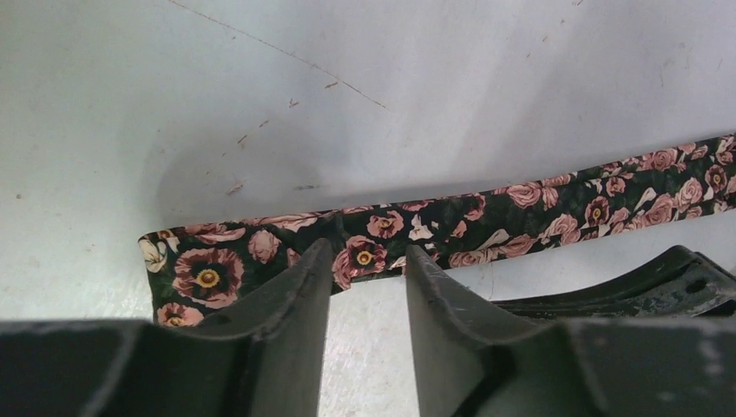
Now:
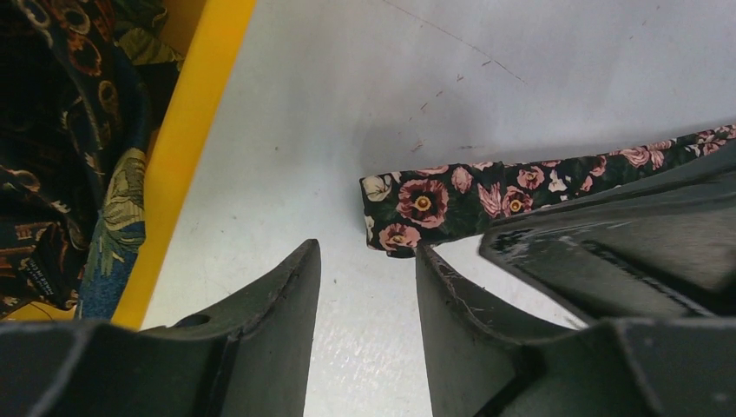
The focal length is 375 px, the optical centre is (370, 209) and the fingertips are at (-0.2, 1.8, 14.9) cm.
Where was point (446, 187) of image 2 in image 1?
[240, 257]
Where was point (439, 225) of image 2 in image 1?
[230, 304]
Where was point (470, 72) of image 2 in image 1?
[309, 96]
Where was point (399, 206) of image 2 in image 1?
[176, 282]
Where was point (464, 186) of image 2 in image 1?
[267, 254]
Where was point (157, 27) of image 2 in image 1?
out of view
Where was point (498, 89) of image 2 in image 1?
[349, 117]
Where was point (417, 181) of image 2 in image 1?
[200, 250]
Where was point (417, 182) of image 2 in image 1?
[200, 251]
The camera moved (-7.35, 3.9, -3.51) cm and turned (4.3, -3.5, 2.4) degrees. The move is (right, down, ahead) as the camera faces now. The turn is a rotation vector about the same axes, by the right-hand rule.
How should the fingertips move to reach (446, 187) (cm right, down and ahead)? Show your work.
Same point in image 1: (240, 257)
Lens distortion: small
Without the rotation = (240, 257) rotated by (-4.3, 3.5, -2.4) degrees = (266, 290)
Parallax in x = 266 - 446 = -180 px
Pixels from centre = 266 - 370 = -104 px
Depth = (focal length × move right - pixels from centre × move ahead) / parallax = (375 × (-7.35) - (-104) × (-3.51)) / (-180) = (-2756.25 - 365.04) / (-180) = -3121.29 / (-180) = 17.3 cm
Right of the camera = (x - centre x) × depth / focal length = (446 - 370) × 17.3 / 375 = 3.5 cm
Down from the camera = (y - centre y) × depth / focal length = (187 - 209) × 17.3 / 375 = -1.0 cm
From the fingertips = (right, down, depth) - fingertips = (3.5, -1.0, 17.3) - (-0.2, 1.8, 14.9) = (3.7, -2.8, 2.4) cm
Between the fingers? no
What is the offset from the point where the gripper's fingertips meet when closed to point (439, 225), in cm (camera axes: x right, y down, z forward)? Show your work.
Same point in image 1: (230, 304)
Lens distortion: small
Without the rotation = (230, 304) rotated by (-4.3, 3.5, -2.4) degrees = (257, 338)
Parallax in x = 257 - 439 = -182 px
Pixels from centre = 257 - 370 = -113 px
Depth = (focal length × move right - pixels from centre × move ahead) / parallax = (375 × (-7.35) - (-113) × (-3.51)) / (-182) = (-2756.25 - 396.63) / (-182) = -3152.88 / (-182) = 17.3 cm
Right of the camera = (x - centre x) × depth / focal length = (439 - 370) × 17.3 / 375 = 3.2 cm
Down from the camera = (y - centre y) × depth / focal length = (225 - 209) × 17.3 / 375 = 0.7 cm
From the fingertips = (right, down, depth) - fingertips = (3.2, 0.7, 17.3) - (-0.2, 1.8, 14.9) = (3.4, -1.1, 2.4) cm
Between the fingers? no
